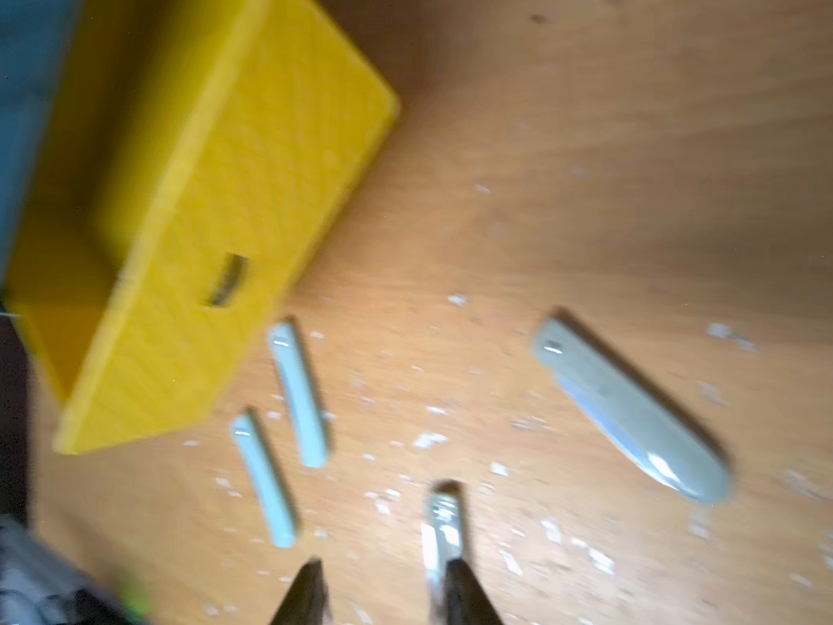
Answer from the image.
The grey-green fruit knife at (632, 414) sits 183 millimeters from the camera.
